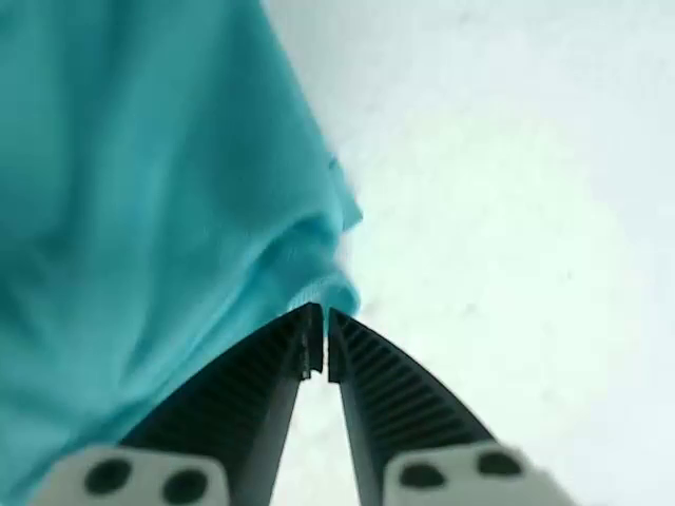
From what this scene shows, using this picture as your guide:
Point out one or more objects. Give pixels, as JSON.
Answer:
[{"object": "teal shirt", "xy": [138, 211]}]

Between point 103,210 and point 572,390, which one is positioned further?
point 572,390

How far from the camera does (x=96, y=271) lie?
0.166 metres

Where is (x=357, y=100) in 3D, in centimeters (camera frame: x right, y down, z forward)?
(0.3, -5.8, 18.1)

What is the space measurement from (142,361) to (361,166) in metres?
0.109

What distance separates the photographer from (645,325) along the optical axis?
226 millimetres

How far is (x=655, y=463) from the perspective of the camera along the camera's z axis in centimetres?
24.6

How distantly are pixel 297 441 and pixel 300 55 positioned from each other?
0.512ft

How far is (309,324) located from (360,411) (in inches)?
1.51

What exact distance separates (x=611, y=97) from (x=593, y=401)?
140mm

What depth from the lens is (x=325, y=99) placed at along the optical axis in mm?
179

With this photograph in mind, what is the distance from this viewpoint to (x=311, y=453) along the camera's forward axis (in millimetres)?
207

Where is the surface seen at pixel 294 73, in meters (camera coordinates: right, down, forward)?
(-0.019, -0.066, 0.174)

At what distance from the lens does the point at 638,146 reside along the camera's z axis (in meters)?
0.205

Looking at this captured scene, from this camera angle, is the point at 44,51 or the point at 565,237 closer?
the point at 44,51

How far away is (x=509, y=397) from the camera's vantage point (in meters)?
0.221

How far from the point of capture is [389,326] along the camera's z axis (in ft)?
0.664
